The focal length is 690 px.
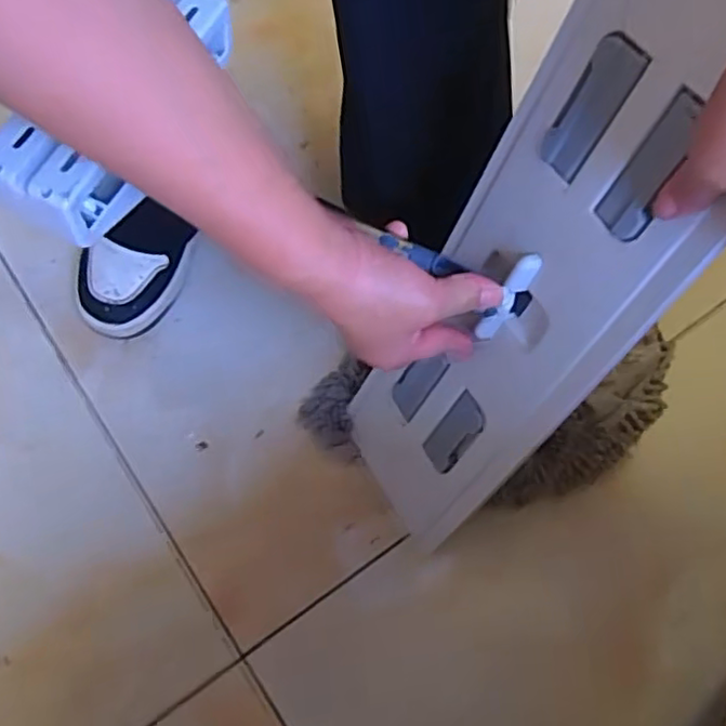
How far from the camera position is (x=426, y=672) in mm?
532

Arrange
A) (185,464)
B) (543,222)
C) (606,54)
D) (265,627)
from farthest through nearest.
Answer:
(185,464)
(265,627)
(543,222)
(606,54)

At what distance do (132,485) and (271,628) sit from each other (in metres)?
0.169

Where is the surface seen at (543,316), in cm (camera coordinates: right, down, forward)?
(10.8, -2.7, 40.7)

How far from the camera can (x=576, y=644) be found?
0.529 m

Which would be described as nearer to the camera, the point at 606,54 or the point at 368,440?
the point at 606,54

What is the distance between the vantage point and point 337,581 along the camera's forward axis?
55.8 cm

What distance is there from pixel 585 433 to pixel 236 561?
12.07 inches

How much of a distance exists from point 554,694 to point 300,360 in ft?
1.139

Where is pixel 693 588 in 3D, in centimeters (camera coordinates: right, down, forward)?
(27.0, 18.5, 55.3)

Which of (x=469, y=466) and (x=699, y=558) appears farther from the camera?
(x=699, y=558)

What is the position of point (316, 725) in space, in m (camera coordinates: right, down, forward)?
(-0.035, 0.274, 0.513)

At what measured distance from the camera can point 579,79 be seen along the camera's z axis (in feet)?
1.175

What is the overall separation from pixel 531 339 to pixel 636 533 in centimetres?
26.3

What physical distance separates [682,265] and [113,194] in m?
0.311

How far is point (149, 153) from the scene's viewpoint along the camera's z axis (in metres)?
0.278

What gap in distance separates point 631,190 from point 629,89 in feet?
0.159

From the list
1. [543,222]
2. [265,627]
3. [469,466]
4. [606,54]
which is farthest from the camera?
[265,627]

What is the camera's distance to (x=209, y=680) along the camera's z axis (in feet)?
1.691

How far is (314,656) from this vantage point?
53.5 cm

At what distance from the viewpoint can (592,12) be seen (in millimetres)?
345

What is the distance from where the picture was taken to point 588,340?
0.381m

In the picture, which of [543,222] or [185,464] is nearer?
[543,222]
